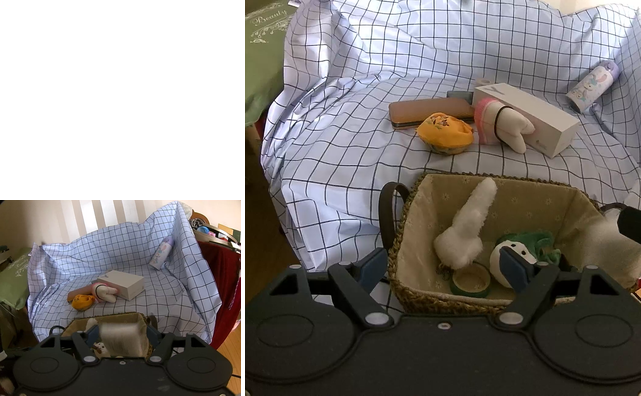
[request] How far does the camera sit from point x=119, y=302?
(A) 36.9 cm
(B) 63.1 cm
[reply] (A) 36.9 cm
[request] Can you tell how far the basket seen at x=105, y=319 is from the camera?
(A) 33.2 cm
(B) 21.1 cm
(C) 52.1 cm
(D) 81.9 cm
[reply] (A) 33.2 cm
[request] Which lies at a shorter distance from the camera: point x=111, y=205 or point x=58, y=308?
(A) point x=58, y=308
(B) point x=111, y=205
[reply] (A) point x=58, y=308
[request] Quick one: depth of point x=142, y=295?
(A) 81.0 cm
(B) 8.3 cm
(C) 37.8 cm
(D) 17.7 cm
[reply] (C) 37.8 cm
